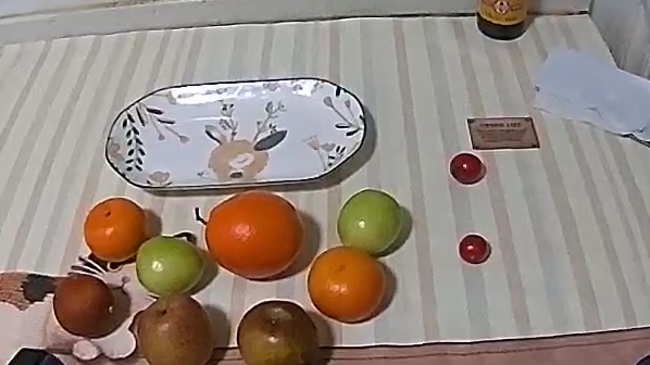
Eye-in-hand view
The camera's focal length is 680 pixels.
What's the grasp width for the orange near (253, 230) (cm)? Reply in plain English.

Close to 9 cm.

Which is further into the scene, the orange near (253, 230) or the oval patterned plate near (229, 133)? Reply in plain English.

My answer is the oval patterned plate.

